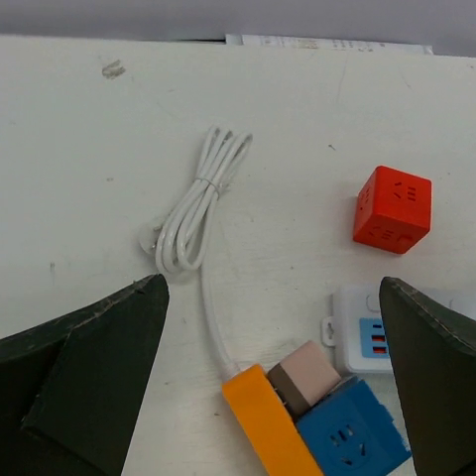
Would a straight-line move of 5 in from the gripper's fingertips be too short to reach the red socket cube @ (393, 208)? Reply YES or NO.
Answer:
YES
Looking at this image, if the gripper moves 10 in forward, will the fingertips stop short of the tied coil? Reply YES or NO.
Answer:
NO
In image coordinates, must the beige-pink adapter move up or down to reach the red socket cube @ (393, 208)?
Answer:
Up
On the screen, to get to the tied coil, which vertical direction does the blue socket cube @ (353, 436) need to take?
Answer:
Up
